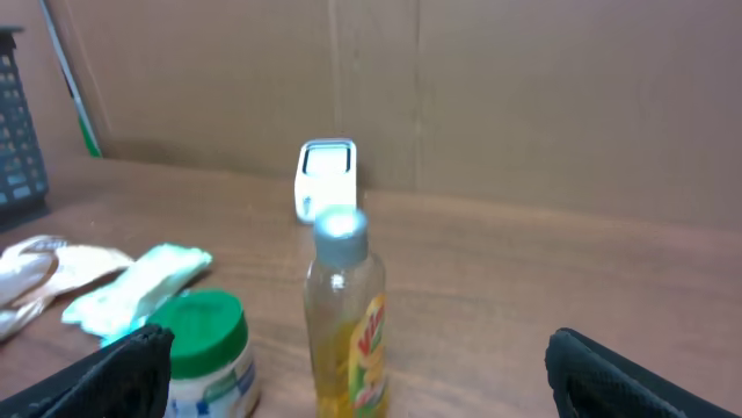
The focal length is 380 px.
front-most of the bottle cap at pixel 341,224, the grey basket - the bottle cap
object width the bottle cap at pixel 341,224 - 1.1 inches
